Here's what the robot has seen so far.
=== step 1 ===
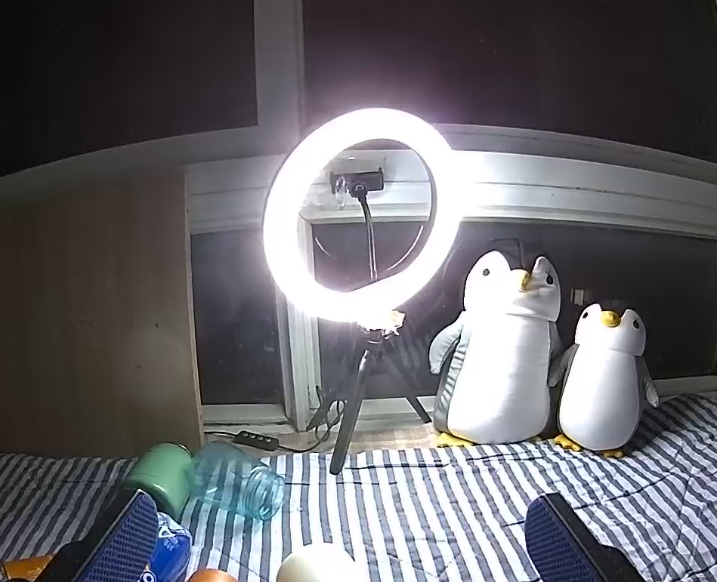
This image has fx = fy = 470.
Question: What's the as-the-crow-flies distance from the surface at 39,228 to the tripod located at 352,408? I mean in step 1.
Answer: Around 55 cm.

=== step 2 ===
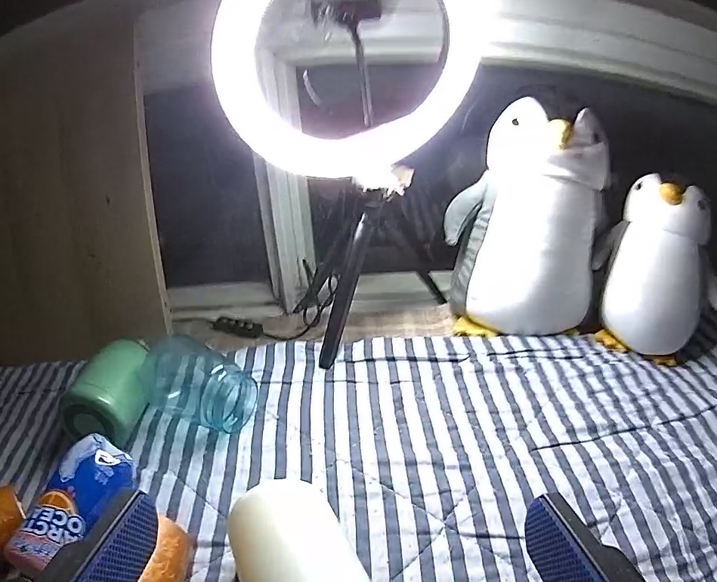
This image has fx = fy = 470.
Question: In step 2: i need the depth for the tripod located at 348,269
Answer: I'd say 50 cm.

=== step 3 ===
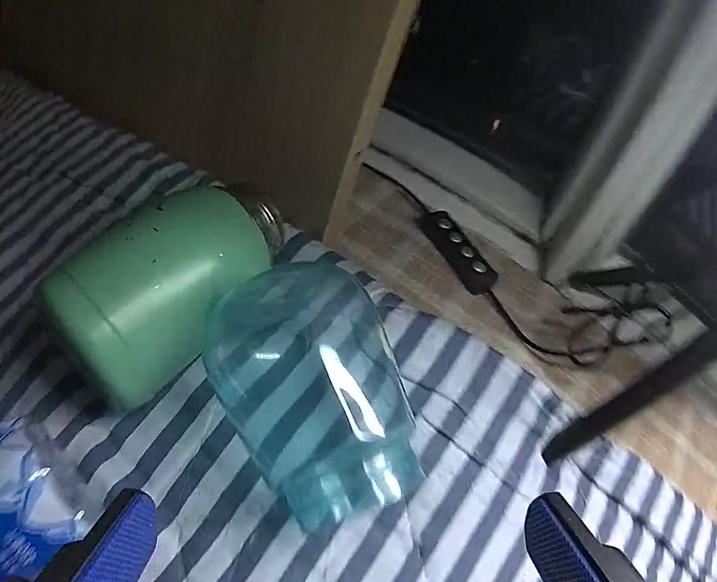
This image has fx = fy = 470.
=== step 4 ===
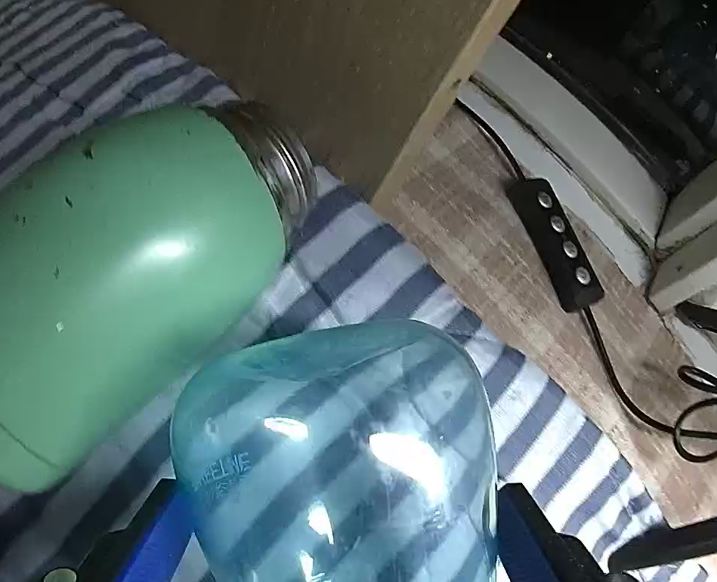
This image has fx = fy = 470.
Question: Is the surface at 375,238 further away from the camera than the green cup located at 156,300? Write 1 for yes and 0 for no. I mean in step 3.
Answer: 1

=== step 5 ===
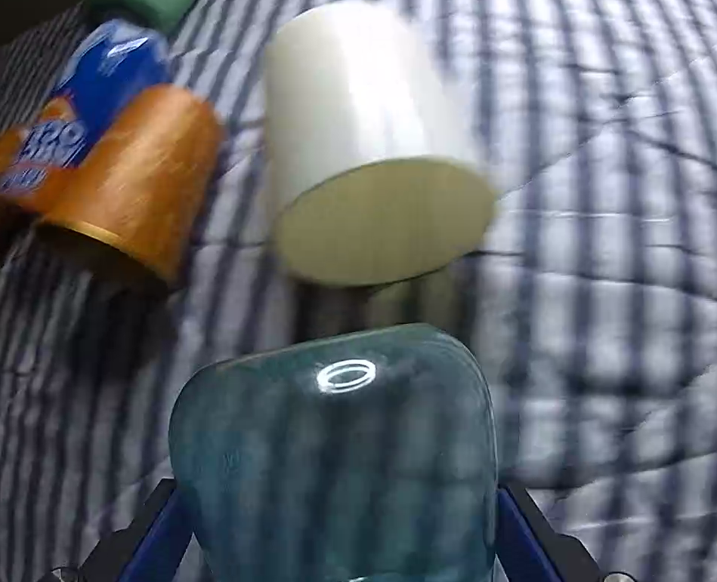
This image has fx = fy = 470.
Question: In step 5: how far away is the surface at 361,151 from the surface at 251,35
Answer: Straight line: 21 cm.

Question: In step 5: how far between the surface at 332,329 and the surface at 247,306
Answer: They're about 4 cm apart.

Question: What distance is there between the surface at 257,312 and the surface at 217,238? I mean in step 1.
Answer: approx 14 cm

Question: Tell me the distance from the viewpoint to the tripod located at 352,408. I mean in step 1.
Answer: I'd estimate 61 cm.

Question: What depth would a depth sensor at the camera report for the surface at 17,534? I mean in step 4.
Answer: The camera is 11 cm from the surface at 17,534.

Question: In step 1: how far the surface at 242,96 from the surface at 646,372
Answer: That's roughly 70 cm.

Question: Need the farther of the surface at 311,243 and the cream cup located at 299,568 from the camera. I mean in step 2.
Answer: The surface at 311,243 is the more distant one.

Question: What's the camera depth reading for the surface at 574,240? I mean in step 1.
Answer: I'd say 72 cm.

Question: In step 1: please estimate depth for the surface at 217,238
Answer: It's roughly 71 cm from the lens.

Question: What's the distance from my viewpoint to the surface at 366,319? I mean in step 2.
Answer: I'd say 59 cm.

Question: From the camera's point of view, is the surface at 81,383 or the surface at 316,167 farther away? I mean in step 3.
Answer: It's the surface at 316,167.

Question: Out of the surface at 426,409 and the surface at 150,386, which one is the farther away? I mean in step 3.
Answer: Looks like the surface at 426,409.

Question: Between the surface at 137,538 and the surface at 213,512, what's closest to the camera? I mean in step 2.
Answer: That's the surface at 137,538.

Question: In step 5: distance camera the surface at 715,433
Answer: 13 cm from the camera.

